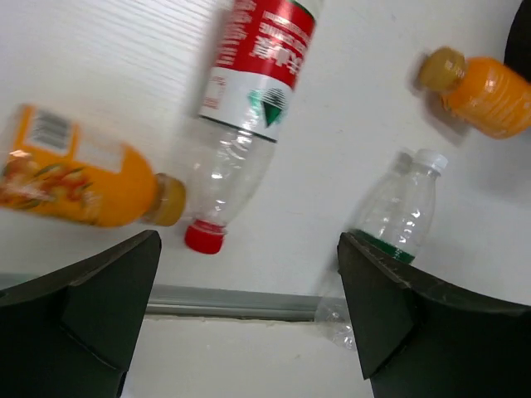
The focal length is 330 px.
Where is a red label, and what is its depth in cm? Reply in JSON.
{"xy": [268, 32], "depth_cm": 21.0}
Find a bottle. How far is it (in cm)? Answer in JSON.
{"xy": [482, 91], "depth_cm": 32.4}
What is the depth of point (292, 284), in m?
0.36
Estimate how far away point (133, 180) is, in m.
0.21
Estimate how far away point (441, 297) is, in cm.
7.5
